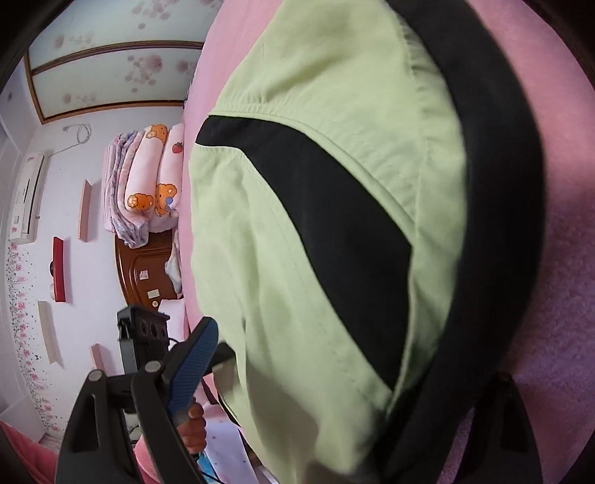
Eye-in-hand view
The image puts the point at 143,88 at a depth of 135.6 centimetres.
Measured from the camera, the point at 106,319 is 124.8 centimetres away.
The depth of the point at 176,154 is 110.6 centimetres.
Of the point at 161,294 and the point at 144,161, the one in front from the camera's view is the point at 144,161.
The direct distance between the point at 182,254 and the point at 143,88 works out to 184.5 centimetres.
